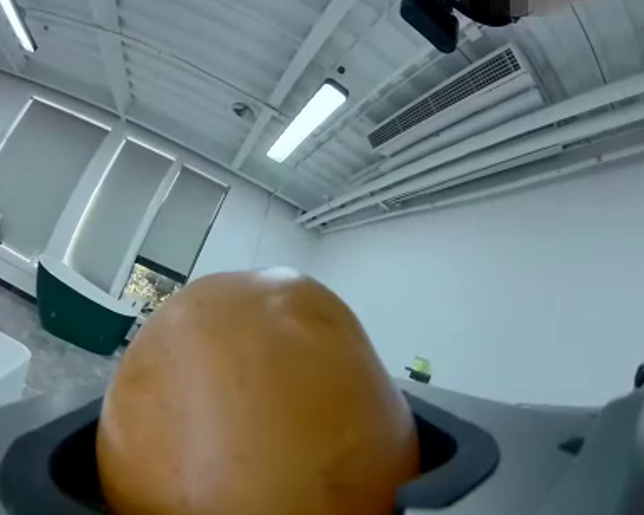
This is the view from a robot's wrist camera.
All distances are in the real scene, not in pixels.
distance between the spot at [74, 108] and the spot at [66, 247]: 194 centimetres
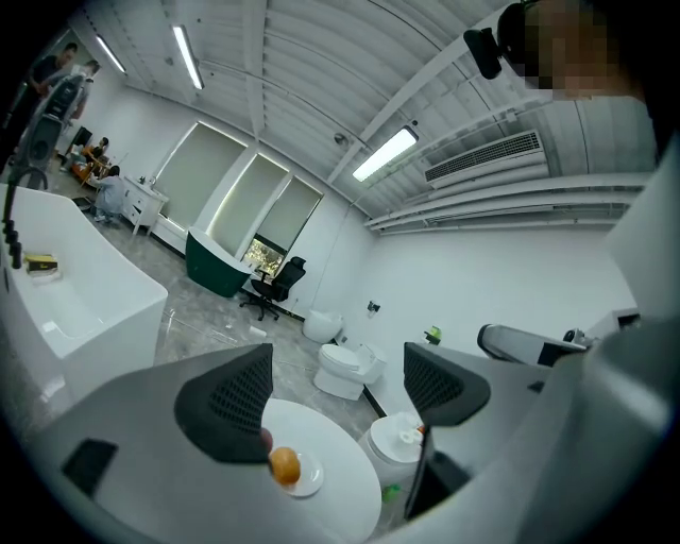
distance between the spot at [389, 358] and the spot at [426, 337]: 56 centimetres
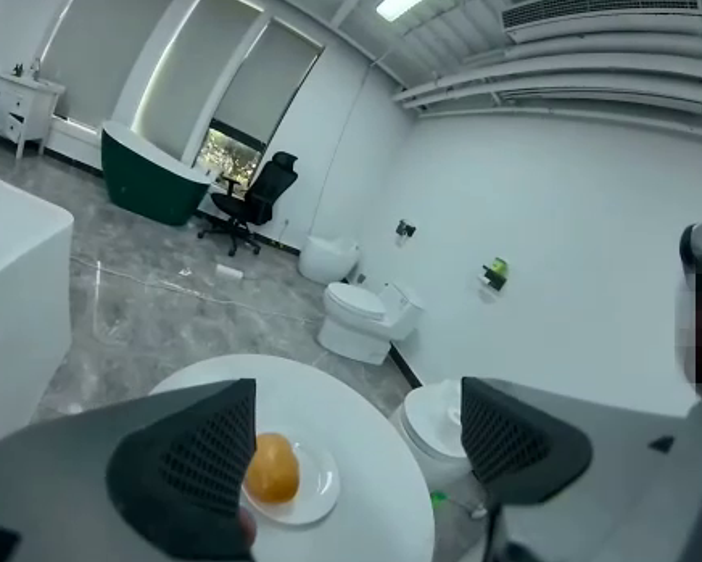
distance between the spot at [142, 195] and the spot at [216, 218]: 90 centimetres
